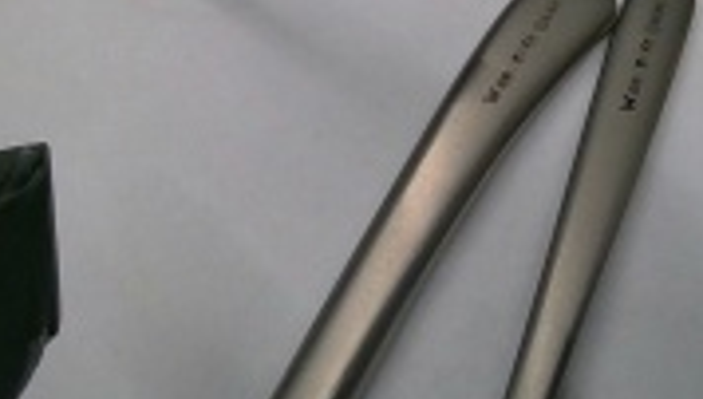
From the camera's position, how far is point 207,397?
132 mm

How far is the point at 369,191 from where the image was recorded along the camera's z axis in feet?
0.488

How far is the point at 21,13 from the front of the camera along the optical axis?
17.8cm

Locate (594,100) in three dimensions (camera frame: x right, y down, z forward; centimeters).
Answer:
(4.3, -1.8, 15.3)

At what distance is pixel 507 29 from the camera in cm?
16.2

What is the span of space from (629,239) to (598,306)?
13 millimetres

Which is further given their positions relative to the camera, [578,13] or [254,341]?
[578,13]

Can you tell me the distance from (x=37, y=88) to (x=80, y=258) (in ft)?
0.136

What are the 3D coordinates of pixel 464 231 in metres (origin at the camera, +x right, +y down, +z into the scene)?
(0.019, 0.005, 0.144)

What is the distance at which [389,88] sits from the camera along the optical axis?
0.527ft

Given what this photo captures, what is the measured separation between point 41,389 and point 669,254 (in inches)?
3.95

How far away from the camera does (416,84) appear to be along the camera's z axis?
6.32 inches

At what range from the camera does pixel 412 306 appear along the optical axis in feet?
0.450

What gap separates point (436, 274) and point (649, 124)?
46 mm

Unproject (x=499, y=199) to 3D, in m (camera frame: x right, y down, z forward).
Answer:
(0.025, 0.000, 0.146)

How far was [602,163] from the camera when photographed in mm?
145

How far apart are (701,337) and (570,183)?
31 millimetres

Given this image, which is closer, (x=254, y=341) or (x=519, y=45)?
(x=254, y=341)

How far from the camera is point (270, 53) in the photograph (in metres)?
0.167
